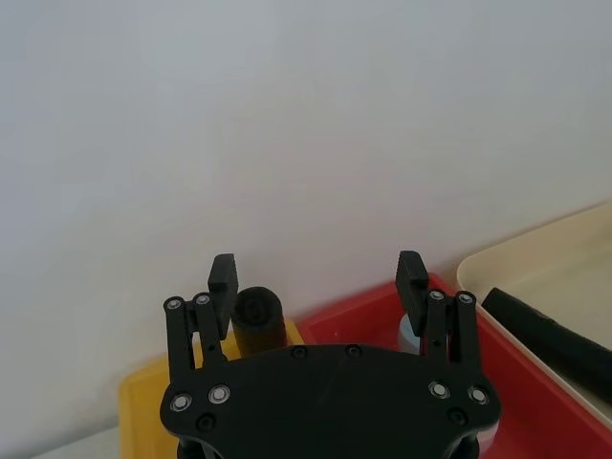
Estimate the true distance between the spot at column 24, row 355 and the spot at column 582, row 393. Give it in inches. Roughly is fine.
22 in
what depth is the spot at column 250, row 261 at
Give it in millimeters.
367 mm
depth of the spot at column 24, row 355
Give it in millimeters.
337 mm
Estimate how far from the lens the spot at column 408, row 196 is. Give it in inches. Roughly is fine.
15 in
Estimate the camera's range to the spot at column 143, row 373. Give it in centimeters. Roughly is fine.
38 cm
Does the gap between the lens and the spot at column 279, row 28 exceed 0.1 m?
yes
